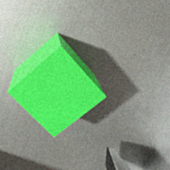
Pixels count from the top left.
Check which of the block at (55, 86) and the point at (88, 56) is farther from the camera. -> the point at (88, 56)
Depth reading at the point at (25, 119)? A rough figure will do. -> 17 centimetres
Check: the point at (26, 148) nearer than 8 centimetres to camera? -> no
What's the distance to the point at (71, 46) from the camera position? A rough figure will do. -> 16 centimetres
